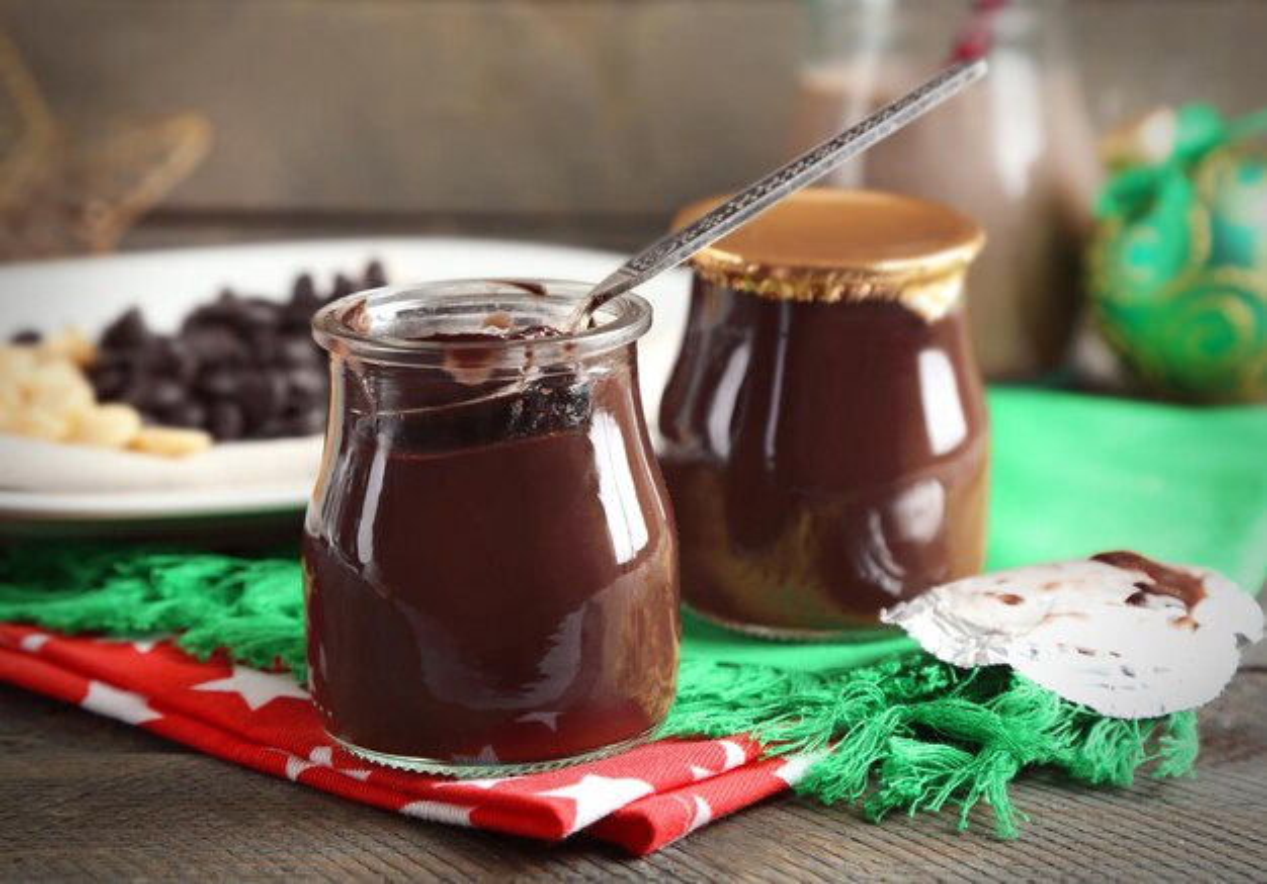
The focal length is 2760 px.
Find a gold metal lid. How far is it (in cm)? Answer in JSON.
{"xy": [845, 249], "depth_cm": 55.0}
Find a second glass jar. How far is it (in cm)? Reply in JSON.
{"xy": [826, 417], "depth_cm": 54.5}
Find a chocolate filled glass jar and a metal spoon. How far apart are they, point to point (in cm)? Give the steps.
Chocolate filled glass jar: at (486, 533), depth ≈ 47.4 cm
Metal spoon: at (776, 189), depth ≈ 49.9 cm
Gap across the image ≈ 8.0 cm
Depth gap = 49.9 − 47.4 = 2.5 cm
Straight-line distance = √(gap across the image² + depth gap²) = √(8.0² + 2.5²) = 8.4 cm
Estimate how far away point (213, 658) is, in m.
0.544
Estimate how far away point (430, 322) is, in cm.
51.1
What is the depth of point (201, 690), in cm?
52.6
